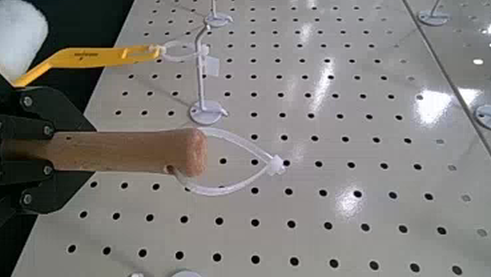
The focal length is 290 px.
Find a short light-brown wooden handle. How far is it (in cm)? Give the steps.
Location: (157, 151)
Opposite edges: (103, 132), (103, 171)
Size in pixels = 171 − 132 = 39 px
Physical size ≈ 1.5 cm
Distance from the camera = focal length × physical size / size in pixels = 290 × 1.5 / 39 = 11.2 cm
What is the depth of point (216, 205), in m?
0.242
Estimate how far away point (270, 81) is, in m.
0.324
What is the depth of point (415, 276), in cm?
20.4
